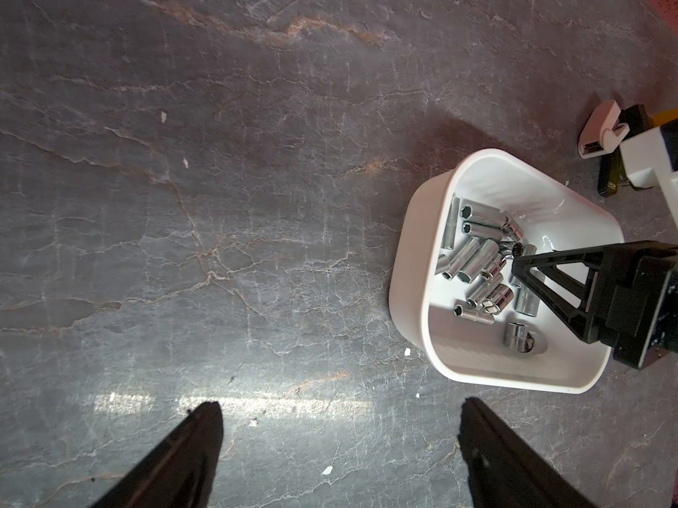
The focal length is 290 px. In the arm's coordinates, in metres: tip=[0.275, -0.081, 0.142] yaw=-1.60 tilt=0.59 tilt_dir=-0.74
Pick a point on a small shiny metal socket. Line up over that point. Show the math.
Small shiny metal socket: pixel (468, 313)
Where the gripper would land: (270, 317)
Error right in the image ≈ 0.191 m
Error up in the image ≈ -0.012 m
Image right, in the arm's axes = (cos(yaw), sin(yaw)) = (cos(-1.60), sin(-1.60)) = (-0.029, -1.000)
Image up, in the arm's axes = (-sin(yaw), cos(yaw)) = (1.000, -0.029)
Move = error right · image right + error up · image up = 0.191 · (-0.029, -1.000) + (-0.012) · (1.000, -0.029) = (-0.018, -0.191) m
Target = tip + move = (0.275, -0.081) + (-0.018, -0.191) = (0.257, -0.272) m
Distance to move = √((-0.018)² + (-0.191)²) = 0.192 m
Lined up already (within 0.02 m)? 0.192 ≥ 0.02, so no
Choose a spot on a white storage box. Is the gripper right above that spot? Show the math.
White storage box: pixel (564, 223)
Where the gripper would land: (270, 317)
Error right in the image ≈ 0.306 m
Error up in the image ≈ 0.072 m
Image right, in the arm's axes = (cos(yaw), sin(yaw)) = (cos(-1.60), sin(-1.60)) = (-0.029, -1.000)
Image up, in the arm's axes = (-sin(yaw), cos(yaw)) = (1.000, -0.029)
Move = error right · image right + error up · image up = 0.306 · (-0.029, -1.000) + 0.072 · (1.000, -0.029) = (0.063, -0.308) m
Target = tip + move = (0.275, -0.081) + (0.063, -0.308) = (0.338, -0.389) m
Distance to move = √(0.063² + (-0.308)²) = 0.314 m
Lined up (within 0.02 m)? 0.314 ≥ 0.02, so no
